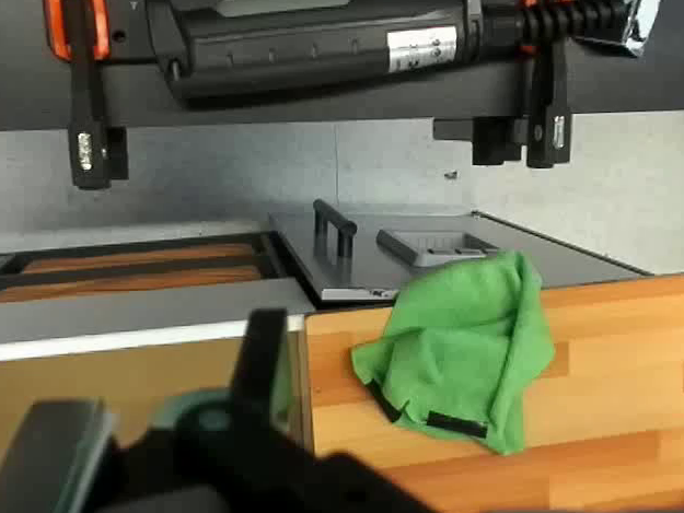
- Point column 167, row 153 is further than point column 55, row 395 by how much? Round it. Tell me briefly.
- Approximately 0.45 metres.
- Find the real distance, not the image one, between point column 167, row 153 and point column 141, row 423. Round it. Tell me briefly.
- Around 0.53 metres.
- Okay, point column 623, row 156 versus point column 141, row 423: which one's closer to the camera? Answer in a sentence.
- Point column 141, row 423 is nearer.
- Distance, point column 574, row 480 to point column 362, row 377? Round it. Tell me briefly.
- Close to 0.22 metres.
